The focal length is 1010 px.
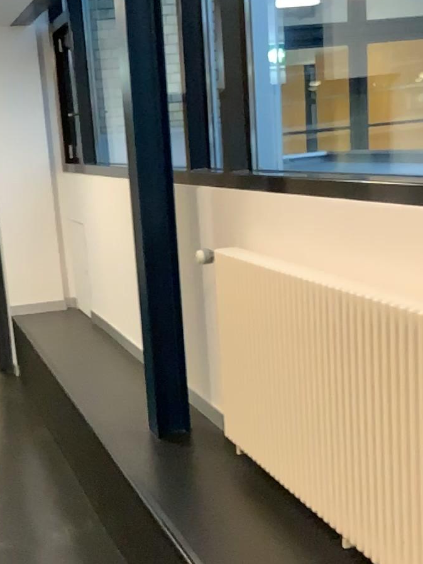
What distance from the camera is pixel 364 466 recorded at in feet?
8.87

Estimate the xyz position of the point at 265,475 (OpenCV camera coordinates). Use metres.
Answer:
(0.20, 0.70, 3.62)

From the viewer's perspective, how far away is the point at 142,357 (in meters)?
4.43

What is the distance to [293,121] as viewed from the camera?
14.4 feet

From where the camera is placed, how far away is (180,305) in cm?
437

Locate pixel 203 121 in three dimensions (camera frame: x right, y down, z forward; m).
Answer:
(-0.03, -0.63, 4.10)

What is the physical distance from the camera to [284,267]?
3203mm

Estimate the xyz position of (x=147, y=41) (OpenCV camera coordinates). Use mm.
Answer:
(-264, -974, 4224)

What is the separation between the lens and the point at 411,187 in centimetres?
261

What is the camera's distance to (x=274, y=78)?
13.5 feet

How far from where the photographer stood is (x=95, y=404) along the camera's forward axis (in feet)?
15.7

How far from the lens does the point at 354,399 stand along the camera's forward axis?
2732mm
